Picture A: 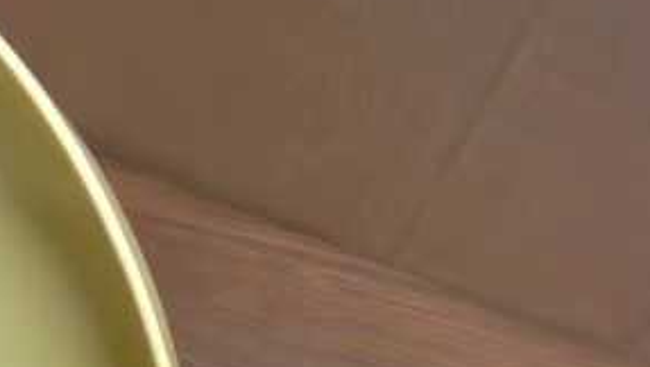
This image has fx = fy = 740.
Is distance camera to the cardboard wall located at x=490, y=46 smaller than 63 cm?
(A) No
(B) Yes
B
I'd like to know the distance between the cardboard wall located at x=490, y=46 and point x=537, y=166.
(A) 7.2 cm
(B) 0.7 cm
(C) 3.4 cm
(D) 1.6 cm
A
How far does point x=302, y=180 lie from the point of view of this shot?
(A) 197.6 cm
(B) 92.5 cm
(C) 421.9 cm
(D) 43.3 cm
D
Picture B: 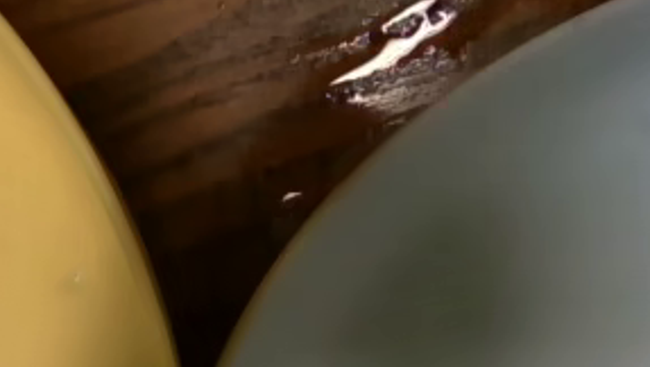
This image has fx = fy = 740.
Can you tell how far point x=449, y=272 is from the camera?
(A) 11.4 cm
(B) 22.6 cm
A
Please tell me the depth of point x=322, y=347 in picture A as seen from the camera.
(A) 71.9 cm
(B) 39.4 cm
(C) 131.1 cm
B
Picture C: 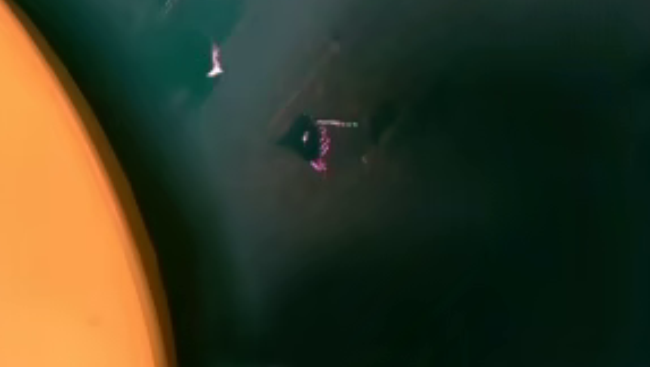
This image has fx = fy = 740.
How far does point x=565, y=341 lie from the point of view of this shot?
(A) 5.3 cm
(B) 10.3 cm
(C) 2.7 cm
B
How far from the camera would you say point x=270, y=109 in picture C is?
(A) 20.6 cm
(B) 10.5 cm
B
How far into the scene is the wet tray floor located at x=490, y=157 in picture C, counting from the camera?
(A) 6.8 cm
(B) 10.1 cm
B
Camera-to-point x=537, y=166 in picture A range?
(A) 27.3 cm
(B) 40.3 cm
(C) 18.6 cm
B
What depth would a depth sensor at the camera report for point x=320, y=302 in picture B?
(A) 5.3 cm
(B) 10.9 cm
B
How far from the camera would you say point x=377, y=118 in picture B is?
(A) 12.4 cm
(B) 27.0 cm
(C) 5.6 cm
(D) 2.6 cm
A
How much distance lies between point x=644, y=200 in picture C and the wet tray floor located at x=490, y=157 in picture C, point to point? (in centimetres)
1.9 cm.
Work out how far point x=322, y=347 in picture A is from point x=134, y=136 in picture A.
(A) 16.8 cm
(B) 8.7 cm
A
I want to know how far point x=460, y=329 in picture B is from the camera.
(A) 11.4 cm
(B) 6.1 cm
A
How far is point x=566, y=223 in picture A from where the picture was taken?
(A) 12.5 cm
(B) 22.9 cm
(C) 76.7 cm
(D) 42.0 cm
D
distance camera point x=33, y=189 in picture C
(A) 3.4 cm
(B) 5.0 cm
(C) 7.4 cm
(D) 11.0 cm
D
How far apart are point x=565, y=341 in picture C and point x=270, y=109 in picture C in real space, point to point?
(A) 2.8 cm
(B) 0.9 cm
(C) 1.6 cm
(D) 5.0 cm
D
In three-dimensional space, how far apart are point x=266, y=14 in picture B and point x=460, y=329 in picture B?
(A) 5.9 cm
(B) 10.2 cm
A
